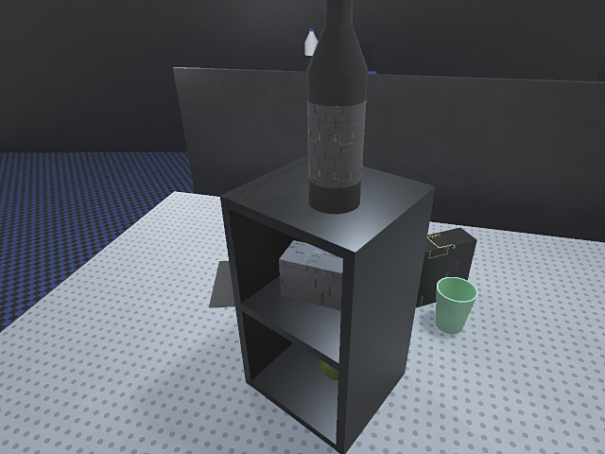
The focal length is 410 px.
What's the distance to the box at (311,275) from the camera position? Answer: 0.694 m
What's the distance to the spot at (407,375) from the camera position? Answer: 0.863 m
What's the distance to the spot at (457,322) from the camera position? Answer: 0.933 m
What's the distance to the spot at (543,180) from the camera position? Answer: 1.385 m
